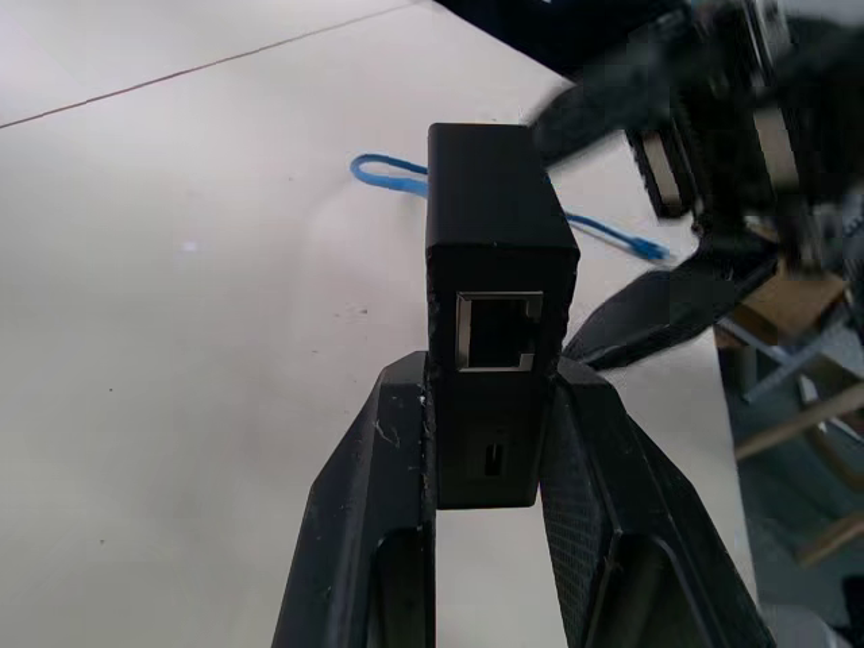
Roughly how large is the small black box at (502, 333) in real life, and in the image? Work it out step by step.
True span ≈ 7.1 cm
Edge pixels: (502, 126), (502, 505)
Span in pixels = 505 - 126 = 379 px
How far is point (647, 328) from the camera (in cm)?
13.3
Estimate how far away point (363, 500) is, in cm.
6.2
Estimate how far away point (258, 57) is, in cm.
37.5
